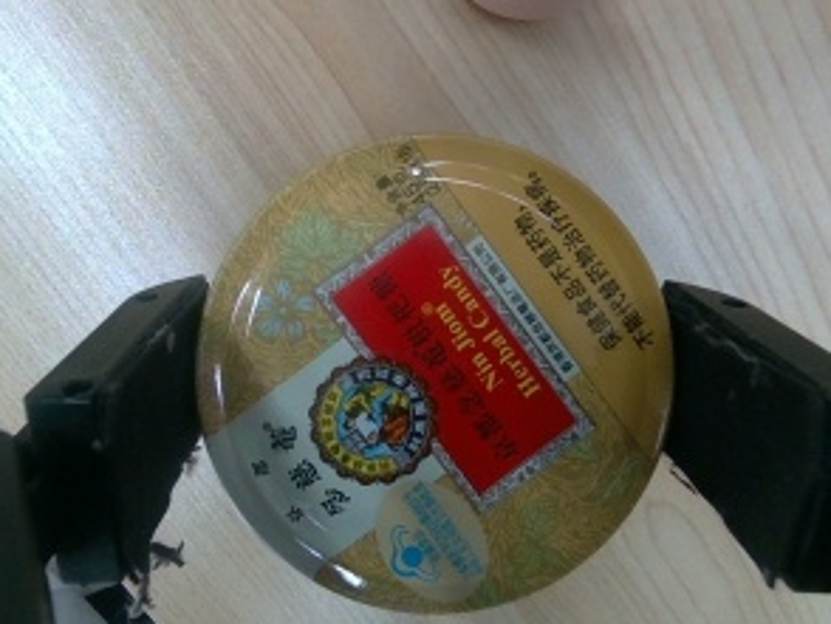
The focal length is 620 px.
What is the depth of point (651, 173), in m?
0.156
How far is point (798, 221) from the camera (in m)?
0.161
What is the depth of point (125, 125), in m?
0.144
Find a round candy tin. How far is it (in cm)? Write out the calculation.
Pixel: (436, 376)
Endpoints: (199, 374), (671, 374)
Size in pixels = 671 − 199 = 472 px
Real size ≈ 6.5 cm
Depth = focal length × real size / size in pixels = 620 × 6.5 / 472 = 8.5 cm
